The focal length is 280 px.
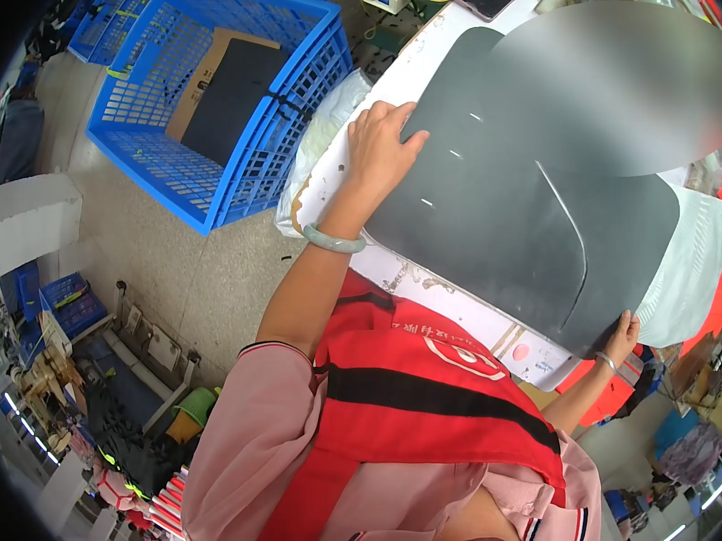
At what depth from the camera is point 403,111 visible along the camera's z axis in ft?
0.959

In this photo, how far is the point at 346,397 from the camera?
207mm

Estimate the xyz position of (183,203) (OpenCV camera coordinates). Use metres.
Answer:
(-0.458, -0.166, 0.589)

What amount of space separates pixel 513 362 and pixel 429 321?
203 millimetres

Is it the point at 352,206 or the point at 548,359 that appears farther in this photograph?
the point at 548,359

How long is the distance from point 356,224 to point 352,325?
0.173m

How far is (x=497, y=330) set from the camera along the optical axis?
1.335 feet

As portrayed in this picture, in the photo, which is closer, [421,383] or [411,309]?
[421,383]

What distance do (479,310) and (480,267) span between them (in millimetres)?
73

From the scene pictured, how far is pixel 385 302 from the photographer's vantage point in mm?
432

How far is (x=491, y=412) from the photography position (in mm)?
196

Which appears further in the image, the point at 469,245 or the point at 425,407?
the point at 469,245

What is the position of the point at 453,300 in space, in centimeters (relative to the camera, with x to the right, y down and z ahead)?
(14.0, 4.6, 40.2)

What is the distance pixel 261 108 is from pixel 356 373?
1.799 feet

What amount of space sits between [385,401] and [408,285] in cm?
22.1

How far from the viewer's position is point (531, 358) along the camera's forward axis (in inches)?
16.44

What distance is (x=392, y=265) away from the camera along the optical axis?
0.396 m

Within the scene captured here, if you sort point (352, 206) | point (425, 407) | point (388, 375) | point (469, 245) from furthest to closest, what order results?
point (469, 245) > point (352, 206) > point (388, 375) > point (425, 407)

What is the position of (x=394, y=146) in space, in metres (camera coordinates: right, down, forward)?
(0.035, -0.137, 0.284)

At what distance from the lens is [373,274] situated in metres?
0.403

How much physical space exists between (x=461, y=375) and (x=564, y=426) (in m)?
0.300

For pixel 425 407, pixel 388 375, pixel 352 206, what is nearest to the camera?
pixel 425 407

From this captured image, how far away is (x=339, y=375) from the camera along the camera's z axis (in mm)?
224
